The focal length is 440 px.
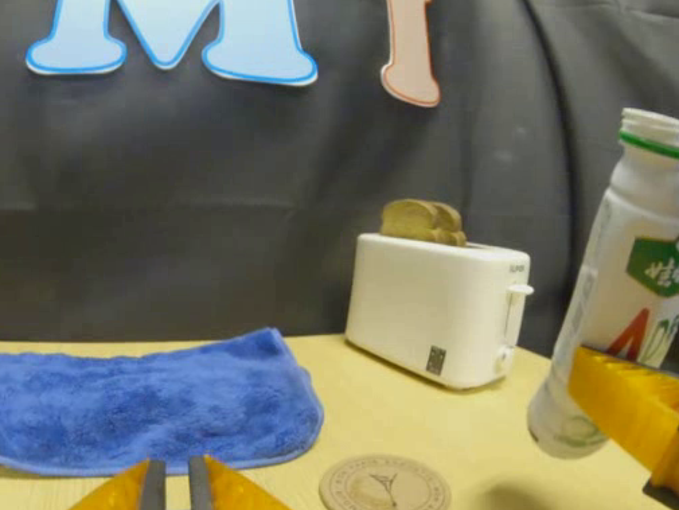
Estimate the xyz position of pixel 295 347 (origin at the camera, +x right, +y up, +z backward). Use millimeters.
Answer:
(-61, -151, -619)

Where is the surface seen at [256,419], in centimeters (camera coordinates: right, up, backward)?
(-6.3, -15.6, -33.9)

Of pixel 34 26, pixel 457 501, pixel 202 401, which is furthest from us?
pixel 34 26

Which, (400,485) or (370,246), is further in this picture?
(370,246)

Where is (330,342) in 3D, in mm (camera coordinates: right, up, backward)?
(-10, -149, -657)

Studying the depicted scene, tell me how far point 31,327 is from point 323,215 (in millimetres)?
453

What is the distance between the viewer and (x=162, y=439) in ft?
0.94

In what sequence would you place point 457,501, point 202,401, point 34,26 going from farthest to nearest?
point 34,26 > point 202,401 > point 457,501

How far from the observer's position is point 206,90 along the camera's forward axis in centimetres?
53.1

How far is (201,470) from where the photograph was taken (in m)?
0.12

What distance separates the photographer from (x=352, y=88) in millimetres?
644

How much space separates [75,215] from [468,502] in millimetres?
549

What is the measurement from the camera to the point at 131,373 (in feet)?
1.18

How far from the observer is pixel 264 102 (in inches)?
22.61

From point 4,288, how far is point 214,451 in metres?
0.38

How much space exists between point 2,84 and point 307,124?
42.8 centimetres

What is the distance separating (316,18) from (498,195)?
0.47 meters

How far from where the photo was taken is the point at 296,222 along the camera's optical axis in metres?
0.62

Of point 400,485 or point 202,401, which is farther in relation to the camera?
point 202,401

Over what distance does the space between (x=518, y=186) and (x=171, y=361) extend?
71.6 cm

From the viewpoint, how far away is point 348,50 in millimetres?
635

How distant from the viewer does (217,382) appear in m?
0.36

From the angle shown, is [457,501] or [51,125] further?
[51,125]
